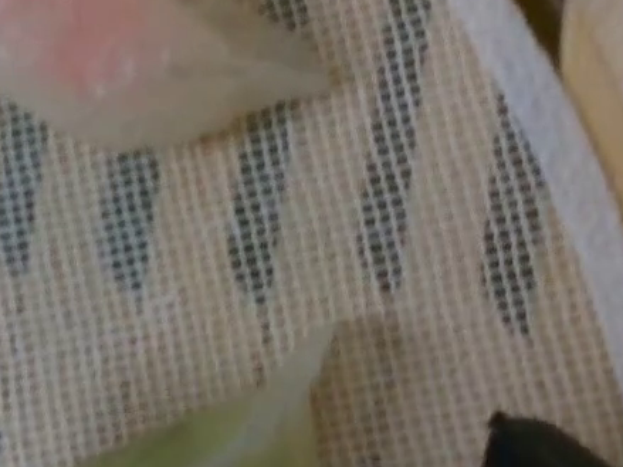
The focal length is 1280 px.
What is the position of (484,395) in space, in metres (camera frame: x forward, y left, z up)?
(0.132, -0.017, -0.016)

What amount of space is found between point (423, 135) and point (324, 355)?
0.025 metres

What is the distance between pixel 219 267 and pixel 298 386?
0.015 m

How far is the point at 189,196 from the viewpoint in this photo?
136mm

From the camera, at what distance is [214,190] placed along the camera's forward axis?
13.6 centimetres

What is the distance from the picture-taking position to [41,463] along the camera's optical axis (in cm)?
13.4

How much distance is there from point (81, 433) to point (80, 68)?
39 millimetres

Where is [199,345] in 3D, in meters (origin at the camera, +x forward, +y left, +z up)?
(0.134, 0.012, -0.012)

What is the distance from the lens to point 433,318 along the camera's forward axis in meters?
0.134

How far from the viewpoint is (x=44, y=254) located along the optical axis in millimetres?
135

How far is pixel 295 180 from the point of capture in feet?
0.445

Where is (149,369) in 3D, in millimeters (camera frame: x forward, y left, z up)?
(134, 17, -14)

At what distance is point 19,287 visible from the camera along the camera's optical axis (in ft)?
0.442

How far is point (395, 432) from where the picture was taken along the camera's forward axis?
0.133 m

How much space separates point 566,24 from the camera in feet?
0.439
